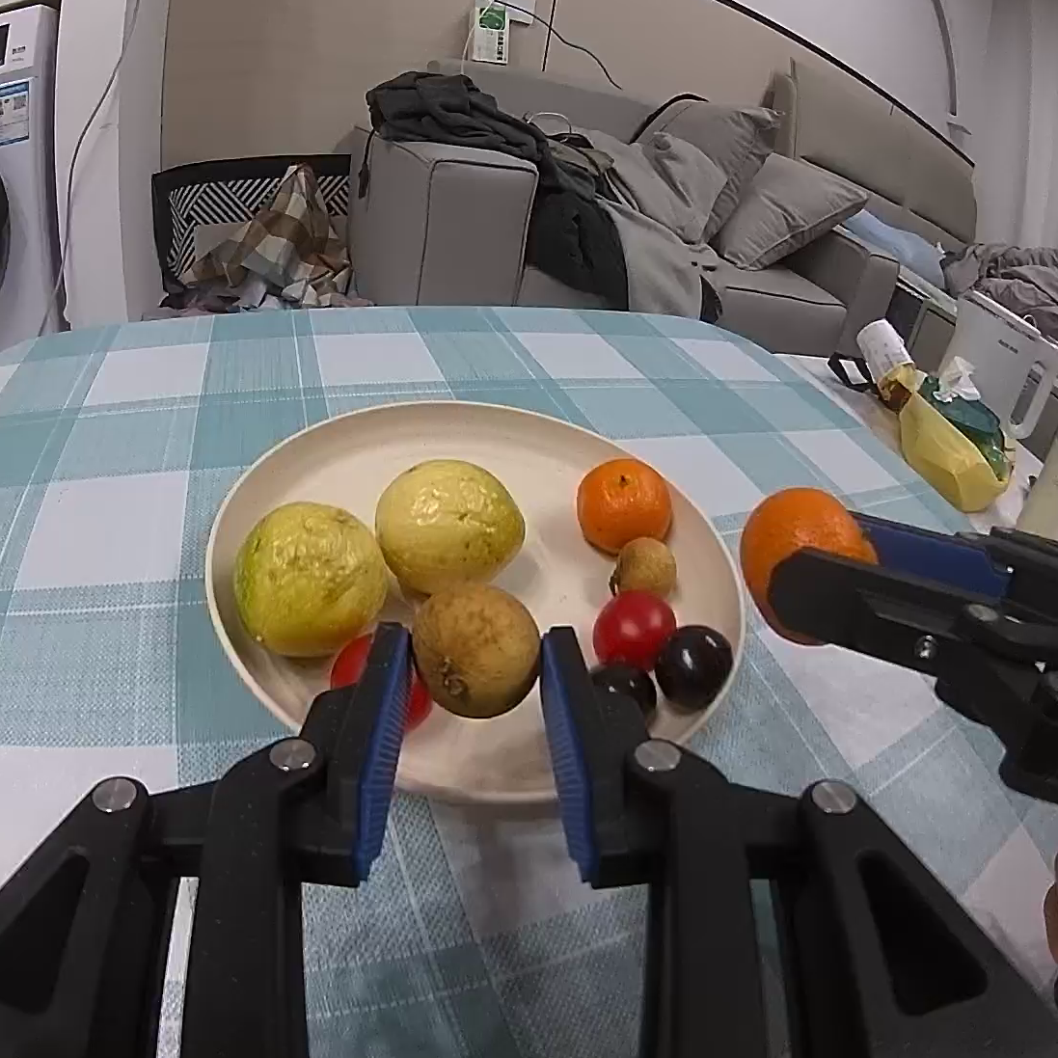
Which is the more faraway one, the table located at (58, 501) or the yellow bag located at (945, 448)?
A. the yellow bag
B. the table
A
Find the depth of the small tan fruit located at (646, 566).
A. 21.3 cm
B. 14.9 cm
A
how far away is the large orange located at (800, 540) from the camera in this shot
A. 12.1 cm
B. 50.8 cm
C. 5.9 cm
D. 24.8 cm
A
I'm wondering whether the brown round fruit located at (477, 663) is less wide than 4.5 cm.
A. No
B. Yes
B
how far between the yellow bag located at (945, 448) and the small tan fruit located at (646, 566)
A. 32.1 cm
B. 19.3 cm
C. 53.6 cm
C
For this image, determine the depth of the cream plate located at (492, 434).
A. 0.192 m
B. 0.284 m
B
